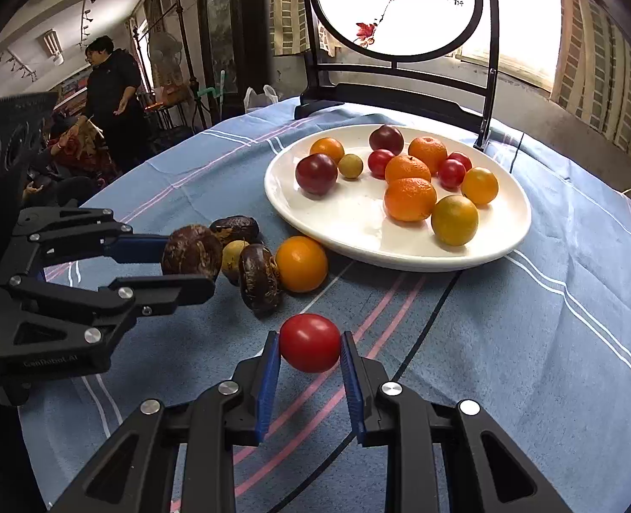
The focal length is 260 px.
**What distance separates pixel <223, 440> from pixel <217, 112>, in inches? Digits only.**
78

**depth check: pixel <320, 470> vs pixel <255, 339>, which is farther**
pixel <255, 339>

**please estimate depth for pixel <395, 432>
[inches] Digits only.**
2

